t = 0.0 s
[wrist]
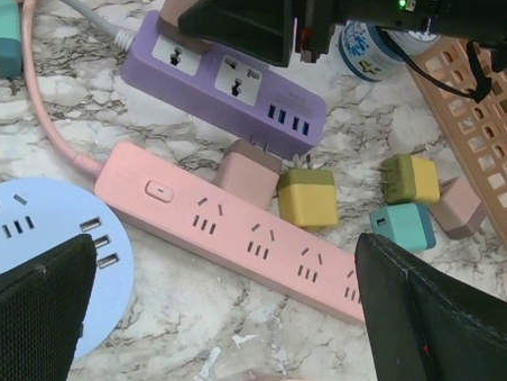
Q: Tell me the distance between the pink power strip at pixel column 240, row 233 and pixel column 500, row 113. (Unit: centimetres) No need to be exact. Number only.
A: 29
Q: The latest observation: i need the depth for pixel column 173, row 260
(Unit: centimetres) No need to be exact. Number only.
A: 34
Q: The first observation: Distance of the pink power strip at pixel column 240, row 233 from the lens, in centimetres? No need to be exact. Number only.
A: 33
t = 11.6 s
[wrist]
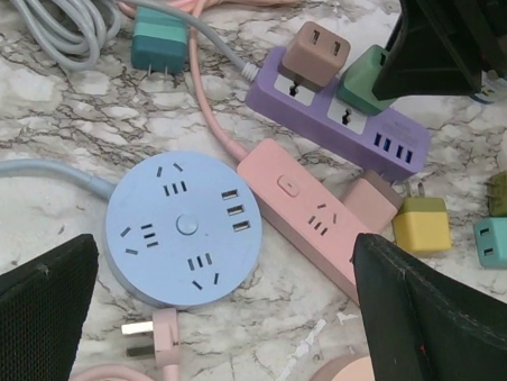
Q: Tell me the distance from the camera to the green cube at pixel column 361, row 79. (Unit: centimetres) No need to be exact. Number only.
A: 37
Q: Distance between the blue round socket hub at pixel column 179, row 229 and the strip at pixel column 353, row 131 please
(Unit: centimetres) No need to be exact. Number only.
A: 17
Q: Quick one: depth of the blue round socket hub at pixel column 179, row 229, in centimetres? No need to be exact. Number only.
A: 33
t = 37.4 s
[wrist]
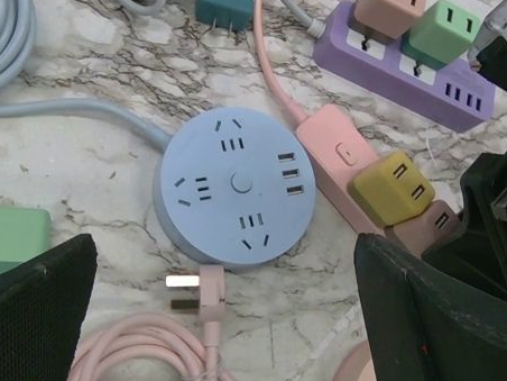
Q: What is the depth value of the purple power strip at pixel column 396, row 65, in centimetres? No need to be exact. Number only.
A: 39
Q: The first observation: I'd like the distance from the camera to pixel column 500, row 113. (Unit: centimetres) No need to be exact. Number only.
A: 45
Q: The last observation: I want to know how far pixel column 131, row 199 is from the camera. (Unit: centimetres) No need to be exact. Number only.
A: 33
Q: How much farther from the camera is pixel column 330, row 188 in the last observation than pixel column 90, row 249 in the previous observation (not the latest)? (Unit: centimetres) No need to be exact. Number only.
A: 22
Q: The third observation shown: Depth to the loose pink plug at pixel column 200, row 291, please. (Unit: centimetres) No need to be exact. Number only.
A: 30
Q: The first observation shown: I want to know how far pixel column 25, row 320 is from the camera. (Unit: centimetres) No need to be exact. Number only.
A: 10
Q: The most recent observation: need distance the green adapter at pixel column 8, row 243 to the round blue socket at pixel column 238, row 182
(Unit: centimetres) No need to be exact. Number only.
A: 14
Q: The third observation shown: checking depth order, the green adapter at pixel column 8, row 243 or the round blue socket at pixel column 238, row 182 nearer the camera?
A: green adapter
